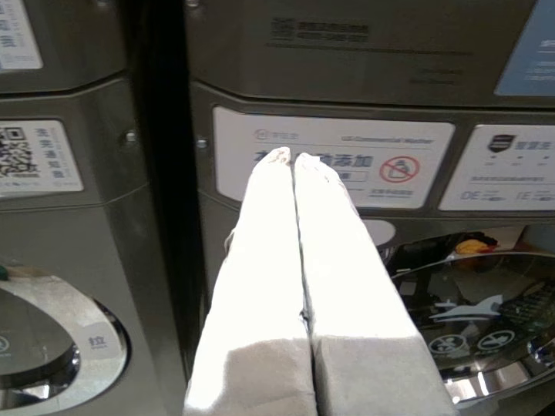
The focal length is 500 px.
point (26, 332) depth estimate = 0.685 m
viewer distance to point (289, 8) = 0.332 m
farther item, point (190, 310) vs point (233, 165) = point (190, 310)
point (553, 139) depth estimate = 0.429 m
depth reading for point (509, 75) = 0.376 m
